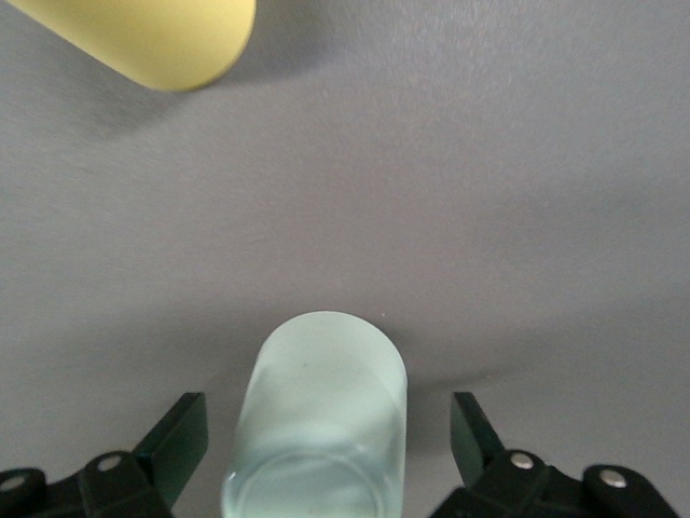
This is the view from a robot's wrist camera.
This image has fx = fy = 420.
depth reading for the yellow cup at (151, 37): 5.4 in
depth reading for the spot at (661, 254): 7.7 in
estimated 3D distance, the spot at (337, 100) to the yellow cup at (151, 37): 3.0 in
